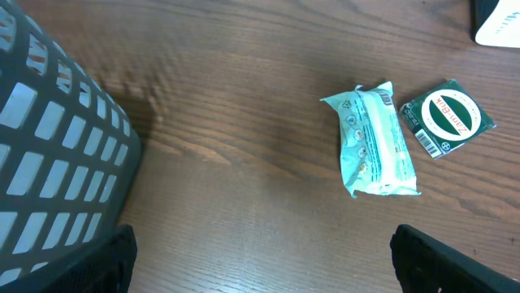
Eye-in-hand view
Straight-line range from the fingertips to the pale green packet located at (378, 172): nineteen centimetres.
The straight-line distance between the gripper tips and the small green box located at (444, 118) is twenty-six centimetres.
